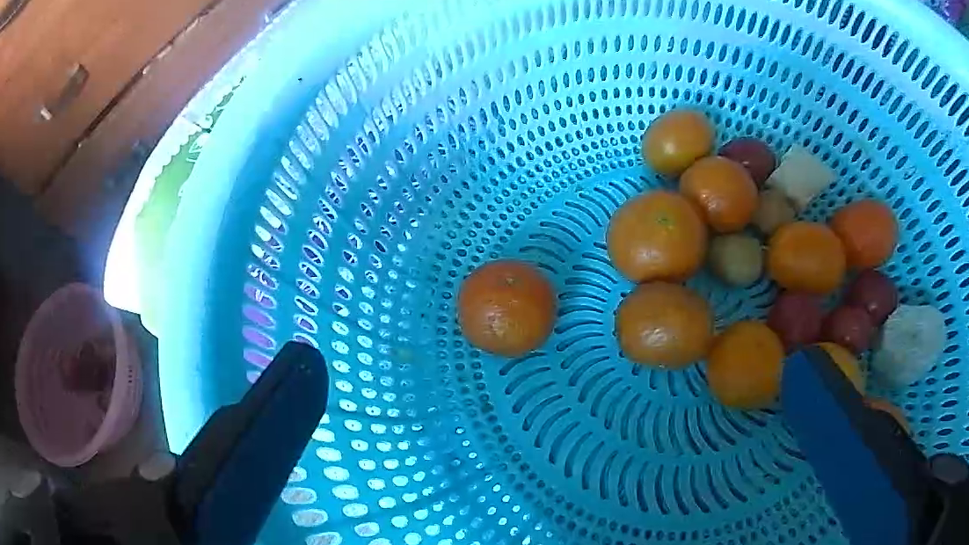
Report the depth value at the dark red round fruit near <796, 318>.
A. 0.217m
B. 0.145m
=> A
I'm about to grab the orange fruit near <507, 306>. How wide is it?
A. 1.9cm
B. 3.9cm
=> B
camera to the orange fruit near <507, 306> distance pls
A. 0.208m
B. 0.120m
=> A
